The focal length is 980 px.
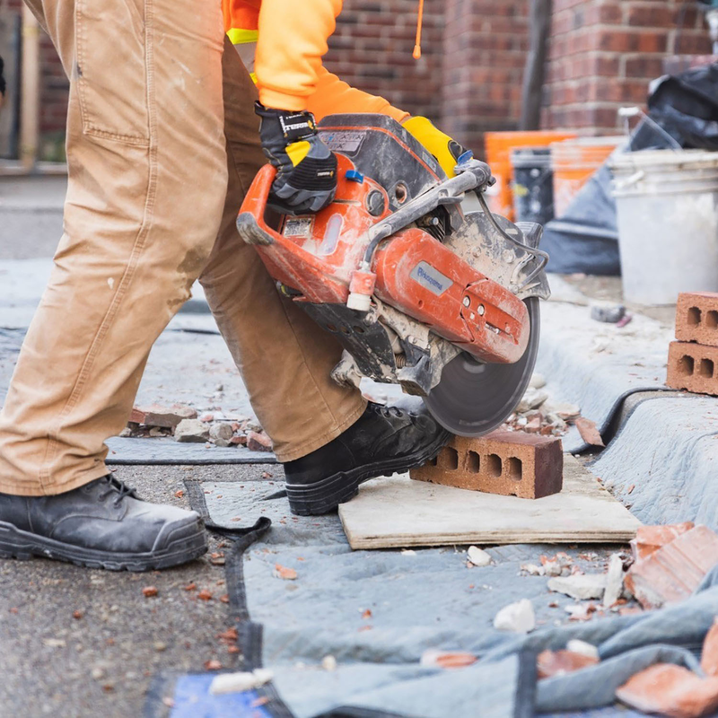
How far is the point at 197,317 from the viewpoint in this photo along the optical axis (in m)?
4.70

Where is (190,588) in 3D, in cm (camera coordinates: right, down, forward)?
(-33, 44, 189)

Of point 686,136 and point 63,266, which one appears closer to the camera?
point 63,266

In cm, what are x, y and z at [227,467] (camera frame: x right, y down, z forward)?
(-37, 31, 277)

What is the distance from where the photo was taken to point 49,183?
970 cm

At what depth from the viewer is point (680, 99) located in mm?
4410

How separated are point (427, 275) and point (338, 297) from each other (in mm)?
227

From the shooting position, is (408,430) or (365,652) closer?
(365,652)

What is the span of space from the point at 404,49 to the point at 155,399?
6.75 m

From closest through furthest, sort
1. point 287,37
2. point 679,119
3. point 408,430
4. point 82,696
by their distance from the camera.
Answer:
point 82,696 → point 287,37 → point 408,430 → point 679,119

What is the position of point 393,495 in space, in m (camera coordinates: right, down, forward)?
(0.09, 0.34, 2.41)

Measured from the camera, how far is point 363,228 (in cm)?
205

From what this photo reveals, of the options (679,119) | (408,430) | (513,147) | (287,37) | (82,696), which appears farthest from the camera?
(513,147)

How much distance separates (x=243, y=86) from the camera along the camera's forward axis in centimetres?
220

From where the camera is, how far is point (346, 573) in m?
1.96

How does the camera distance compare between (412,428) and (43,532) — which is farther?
(412,428)

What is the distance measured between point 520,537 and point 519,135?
4184mm

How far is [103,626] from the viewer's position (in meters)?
1.71

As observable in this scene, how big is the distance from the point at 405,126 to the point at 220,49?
0.50 metres

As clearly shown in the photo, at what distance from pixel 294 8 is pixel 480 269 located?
32.2 inches

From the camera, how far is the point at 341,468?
2365 millimetres

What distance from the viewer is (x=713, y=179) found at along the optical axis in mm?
4285

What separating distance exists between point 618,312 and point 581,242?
53.6 inches
